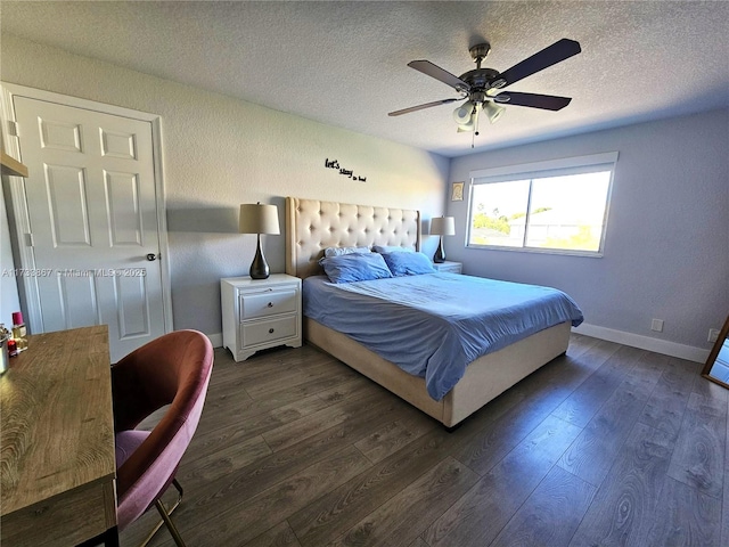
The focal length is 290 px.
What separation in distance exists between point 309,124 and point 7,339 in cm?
302

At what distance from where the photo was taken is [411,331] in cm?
200

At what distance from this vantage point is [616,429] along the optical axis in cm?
189

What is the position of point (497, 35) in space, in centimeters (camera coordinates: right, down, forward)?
(82, -147, 182)

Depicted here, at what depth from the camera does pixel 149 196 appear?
2494mm

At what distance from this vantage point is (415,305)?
6.99 ft

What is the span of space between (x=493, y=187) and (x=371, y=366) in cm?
344

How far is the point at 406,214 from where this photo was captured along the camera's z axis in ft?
14.0

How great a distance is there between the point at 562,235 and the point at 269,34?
12.4 feet

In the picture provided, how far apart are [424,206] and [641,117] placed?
100 inches

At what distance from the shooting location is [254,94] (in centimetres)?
270

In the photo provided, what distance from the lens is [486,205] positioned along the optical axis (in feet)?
14.8

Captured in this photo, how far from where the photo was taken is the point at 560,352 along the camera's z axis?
114 inches

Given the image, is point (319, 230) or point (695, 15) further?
point (319, 230)

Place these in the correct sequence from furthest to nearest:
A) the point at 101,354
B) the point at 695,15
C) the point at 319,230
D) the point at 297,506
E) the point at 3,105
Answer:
the point at 319,230
the point at 3,105
the point at 695,15
the point at 297,506
the point at 101,354

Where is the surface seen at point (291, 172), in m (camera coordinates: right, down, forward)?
(-0.80, -1.10, 3.22)

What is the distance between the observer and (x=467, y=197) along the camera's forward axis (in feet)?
15.3

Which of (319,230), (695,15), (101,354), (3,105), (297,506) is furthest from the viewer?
(319,230)

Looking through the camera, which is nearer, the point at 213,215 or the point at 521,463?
the point at 521,463

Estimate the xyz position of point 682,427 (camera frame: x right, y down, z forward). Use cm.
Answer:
(206, 100, 190)

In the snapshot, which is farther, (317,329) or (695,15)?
(317,329)

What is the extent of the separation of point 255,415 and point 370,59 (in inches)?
102

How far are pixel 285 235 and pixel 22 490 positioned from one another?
9.36 feet
